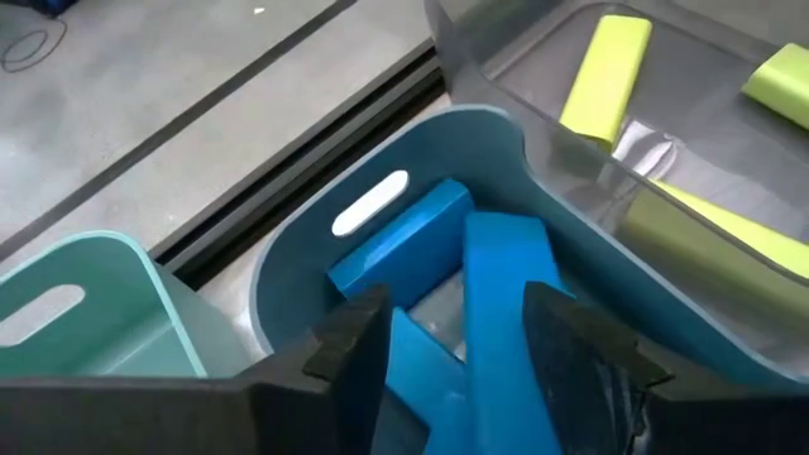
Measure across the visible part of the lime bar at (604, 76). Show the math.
True size: about 2.5 cm
Endpoints: (581, 68), (633, 88)
Size in pixels = sqrt((633 - 581)^2 + (88 - 68)^2) = 56 px
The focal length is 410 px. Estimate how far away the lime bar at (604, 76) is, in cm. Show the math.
Depth = focal length * true size / size in pixels = 410 * 2.5 / 56 = 18.3 cm
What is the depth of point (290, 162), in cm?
20.2
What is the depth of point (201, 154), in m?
1.392
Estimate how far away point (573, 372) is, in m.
0.077
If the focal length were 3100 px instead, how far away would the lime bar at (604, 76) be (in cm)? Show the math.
Depth = focal length * true size / size in pixels = 3100 * 2.5 / 56 = 138.4 cm
